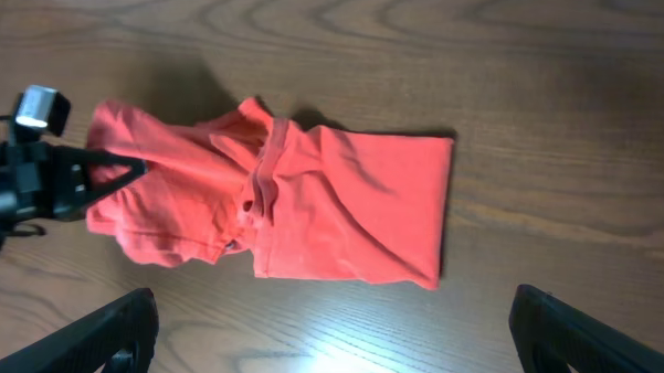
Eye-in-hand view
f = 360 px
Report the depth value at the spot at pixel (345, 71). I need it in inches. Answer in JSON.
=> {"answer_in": 18.0}
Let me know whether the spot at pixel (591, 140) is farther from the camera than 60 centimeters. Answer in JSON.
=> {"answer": false}
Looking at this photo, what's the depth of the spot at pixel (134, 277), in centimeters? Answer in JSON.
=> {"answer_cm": 51.7}
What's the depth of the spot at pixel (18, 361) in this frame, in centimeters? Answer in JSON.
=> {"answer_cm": 5.9}
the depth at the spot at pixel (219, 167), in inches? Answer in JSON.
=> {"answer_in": 16.3}
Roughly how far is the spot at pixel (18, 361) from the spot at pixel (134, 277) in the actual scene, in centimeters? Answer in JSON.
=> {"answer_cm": 52.4}
